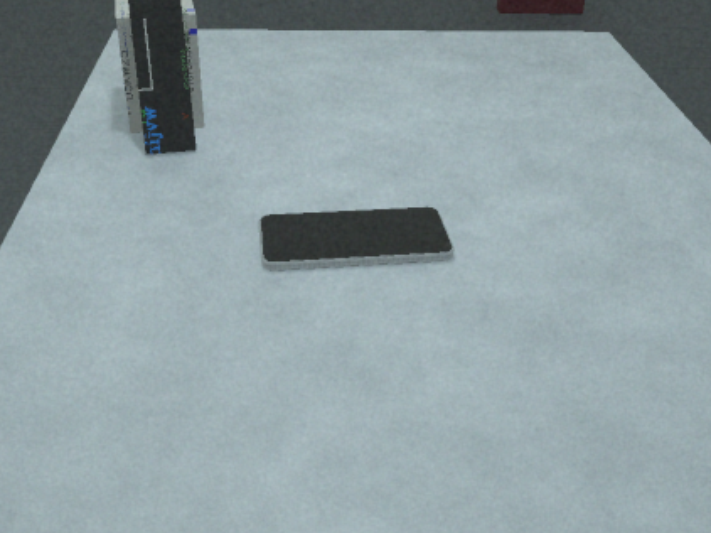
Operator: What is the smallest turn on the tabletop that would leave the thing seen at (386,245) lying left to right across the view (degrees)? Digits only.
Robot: 8
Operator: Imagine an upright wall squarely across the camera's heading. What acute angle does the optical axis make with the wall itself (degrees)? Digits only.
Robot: 56
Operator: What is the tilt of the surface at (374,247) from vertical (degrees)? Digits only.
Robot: 90
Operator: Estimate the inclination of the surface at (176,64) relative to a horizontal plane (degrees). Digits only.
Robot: 68
